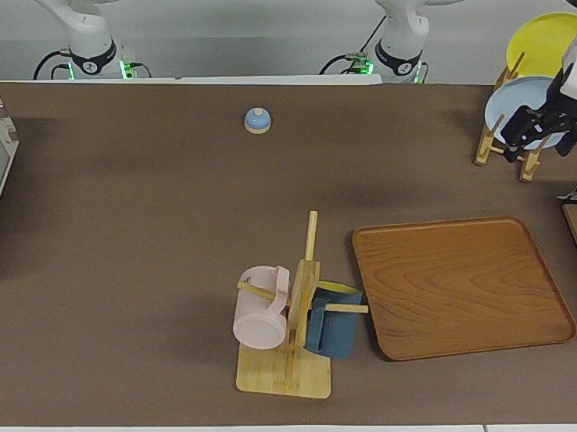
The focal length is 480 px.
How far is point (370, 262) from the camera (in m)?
0.945
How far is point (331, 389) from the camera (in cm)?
81.4
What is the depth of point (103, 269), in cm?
94.2
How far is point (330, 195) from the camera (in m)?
1.051
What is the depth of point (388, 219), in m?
1.010
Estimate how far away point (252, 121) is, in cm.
114.3
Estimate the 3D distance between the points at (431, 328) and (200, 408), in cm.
43.5
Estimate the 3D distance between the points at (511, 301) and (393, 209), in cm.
27.6
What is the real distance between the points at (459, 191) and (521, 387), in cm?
40.2
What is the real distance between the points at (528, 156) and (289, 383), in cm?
75.2
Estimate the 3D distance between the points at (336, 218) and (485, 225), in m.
0.310
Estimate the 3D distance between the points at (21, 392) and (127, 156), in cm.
51.6
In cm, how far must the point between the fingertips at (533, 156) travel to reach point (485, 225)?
28.7
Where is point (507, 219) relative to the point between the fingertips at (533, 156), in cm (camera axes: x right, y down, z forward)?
10.0, 12.2, 25.6
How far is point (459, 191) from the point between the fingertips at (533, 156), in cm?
30.5
